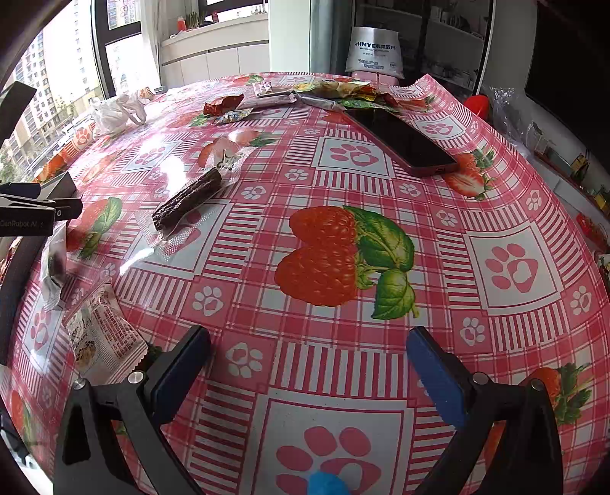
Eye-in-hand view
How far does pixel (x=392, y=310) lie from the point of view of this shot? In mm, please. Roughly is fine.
119 mm
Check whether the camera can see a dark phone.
yes
